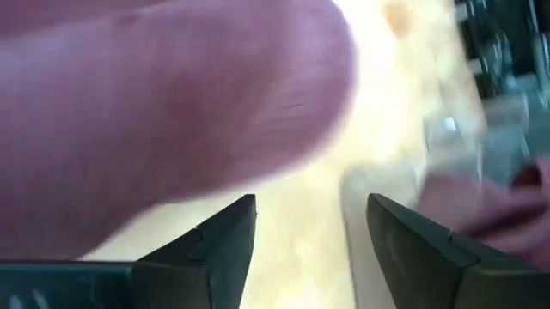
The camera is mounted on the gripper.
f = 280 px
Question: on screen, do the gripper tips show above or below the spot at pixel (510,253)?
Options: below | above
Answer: above

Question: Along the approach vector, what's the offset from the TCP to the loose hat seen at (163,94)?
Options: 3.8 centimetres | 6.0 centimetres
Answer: 6.0 centimetres

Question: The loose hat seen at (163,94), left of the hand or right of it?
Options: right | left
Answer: left

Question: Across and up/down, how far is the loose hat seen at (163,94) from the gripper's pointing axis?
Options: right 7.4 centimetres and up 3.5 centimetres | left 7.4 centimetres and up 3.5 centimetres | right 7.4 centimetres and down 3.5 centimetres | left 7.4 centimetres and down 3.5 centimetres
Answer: left 7.4 centimetres and up 3.5 centimetres

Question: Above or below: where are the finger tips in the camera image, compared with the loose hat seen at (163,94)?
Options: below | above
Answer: below

